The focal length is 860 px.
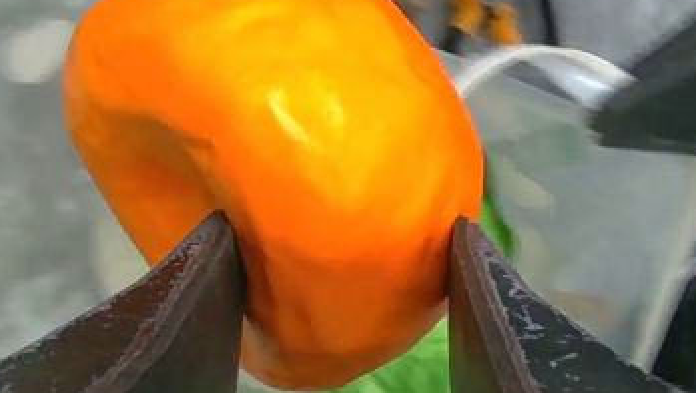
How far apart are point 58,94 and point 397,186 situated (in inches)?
11.62

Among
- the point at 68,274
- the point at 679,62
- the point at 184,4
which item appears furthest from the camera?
the point at 68,274

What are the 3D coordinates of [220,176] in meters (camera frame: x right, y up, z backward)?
(-0.019, 0.003, -0.131)

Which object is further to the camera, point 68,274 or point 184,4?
point 68,274

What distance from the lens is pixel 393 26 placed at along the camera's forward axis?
0.466 ft

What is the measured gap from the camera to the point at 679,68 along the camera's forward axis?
203mm

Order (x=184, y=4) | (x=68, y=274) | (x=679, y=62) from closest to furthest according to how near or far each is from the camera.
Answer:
1. (x=184, y=4)
2. (x=679, y=62)
3. (x=68, y=274)

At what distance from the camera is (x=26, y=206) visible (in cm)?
36.8

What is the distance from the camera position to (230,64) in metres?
0.13

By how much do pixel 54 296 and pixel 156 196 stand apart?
23.4cm

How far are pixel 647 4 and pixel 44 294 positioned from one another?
549 mm

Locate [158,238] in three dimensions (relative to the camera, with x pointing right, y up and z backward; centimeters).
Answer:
(-3.4, -0.7, -15.8)

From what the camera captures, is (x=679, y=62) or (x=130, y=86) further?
(x=679, y=62)

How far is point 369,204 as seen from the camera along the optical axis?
0.424ft

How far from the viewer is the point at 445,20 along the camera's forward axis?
0.55m

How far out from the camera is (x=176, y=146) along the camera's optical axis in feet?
0.46

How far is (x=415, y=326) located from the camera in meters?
0.15

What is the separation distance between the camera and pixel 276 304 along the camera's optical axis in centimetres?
13.8

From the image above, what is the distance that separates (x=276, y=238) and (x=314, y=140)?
0.02 m

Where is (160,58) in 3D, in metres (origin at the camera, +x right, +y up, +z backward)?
(-0.029, 0.021, -0.133)

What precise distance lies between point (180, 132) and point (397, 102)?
0.111 ft

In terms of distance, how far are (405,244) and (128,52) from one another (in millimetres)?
53
